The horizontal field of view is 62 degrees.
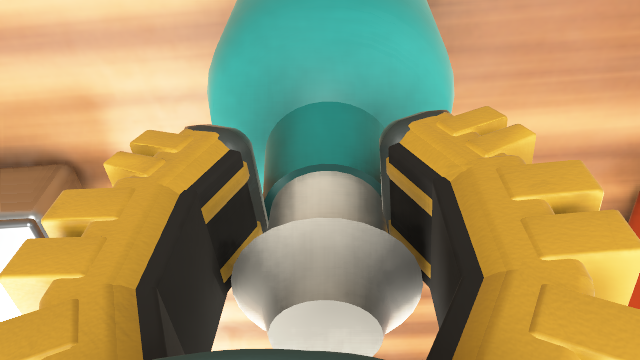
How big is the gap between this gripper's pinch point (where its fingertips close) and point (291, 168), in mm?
10

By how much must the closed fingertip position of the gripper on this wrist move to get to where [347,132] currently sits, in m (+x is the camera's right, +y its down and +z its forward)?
(0.007, -0.016, 0.010)

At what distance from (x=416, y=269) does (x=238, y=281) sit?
0.04m

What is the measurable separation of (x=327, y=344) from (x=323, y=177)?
0.04 m

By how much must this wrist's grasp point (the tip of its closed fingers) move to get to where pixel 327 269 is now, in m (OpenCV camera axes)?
(0.001, 0.012, -0.020)

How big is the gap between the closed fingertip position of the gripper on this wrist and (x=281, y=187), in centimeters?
1.1

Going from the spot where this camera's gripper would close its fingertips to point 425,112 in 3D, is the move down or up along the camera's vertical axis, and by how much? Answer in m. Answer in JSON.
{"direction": "up", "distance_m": 0.018}

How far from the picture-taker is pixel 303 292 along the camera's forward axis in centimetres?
9.6

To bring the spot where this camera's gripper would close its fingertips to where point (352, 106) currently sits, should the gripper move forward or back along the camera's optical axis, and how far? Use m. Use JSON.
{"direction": "forward", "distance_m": 0.020}

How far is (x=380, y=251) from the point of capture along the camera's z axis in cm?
10.0

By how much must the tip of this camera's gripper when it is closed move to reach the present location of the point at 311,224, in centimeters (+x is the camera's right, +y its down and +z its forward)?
(-0.2, 0.4, -1.9)

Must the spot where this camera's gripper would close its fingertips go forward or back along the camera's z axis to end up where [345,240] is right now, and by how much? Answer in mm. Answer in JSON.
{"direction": "back", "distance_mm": 20}

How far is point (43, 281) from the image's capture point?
8.2 centimetres

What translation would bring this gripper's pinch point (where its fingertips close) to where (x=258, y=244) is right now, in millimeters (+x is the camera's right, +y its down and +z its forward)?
(-12, 8, -16)

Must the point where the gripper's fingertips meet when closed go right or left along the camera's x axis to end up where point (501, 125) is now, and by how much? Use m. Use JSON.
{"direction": "right", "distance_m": 0.037}

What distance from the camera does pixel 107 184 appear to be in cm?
32.4

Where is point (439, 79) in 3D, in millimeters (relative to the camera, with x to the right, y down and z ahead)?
(33, -28, 148)

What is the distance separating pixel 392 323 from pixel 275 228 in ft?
0.11

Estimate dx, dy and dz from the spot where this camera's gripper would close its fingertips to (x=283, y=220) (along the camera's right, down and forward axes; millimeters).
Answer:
(-8, 4, -6)

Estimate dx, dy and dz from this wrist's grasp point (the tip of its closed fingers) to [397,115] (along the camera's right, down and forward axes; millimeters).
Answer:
(21, -22, 25)
